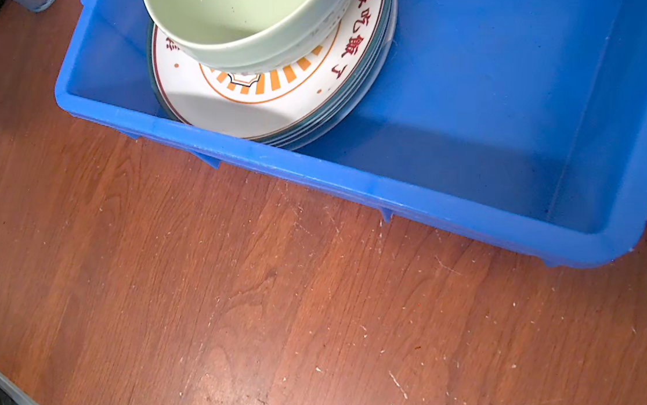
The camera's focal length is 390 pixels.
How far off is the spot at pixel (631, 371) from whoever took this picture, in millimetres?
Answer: 246
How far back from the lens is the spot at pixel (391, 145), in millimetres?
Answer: 308
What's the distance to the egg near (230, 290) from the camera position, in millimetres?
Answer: No egg visible.
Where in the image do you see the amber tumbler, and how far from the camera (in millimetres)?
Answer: Amber tumbler not visible.
